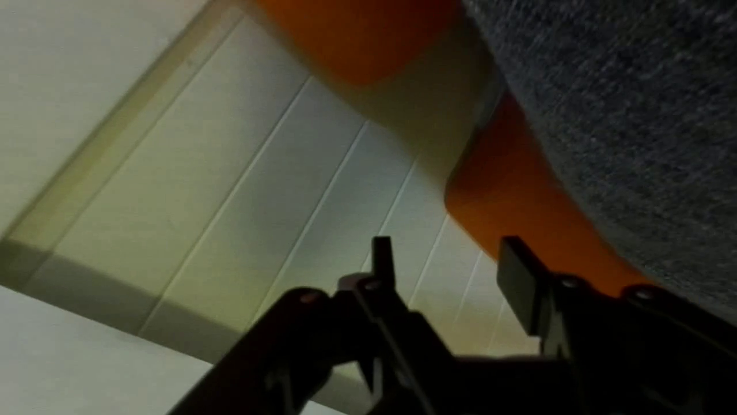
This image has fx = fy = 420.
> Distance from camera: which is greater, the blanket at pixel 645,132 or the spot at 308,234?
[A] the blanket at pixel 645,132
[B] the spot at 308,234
B
